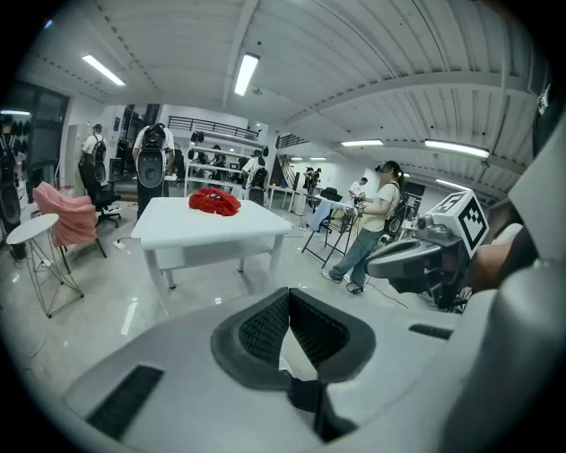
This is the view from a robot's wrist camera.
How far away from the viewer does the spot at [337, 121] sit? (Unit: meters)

2.78 metres.

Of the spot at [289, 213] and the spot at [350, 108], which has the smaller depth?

The spot at [350, 108].

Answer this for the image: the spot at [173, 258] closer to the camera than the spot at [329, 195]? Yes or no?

Yes.

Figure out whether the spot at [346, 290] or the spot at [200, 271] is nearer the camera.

The spot at [200, 271].

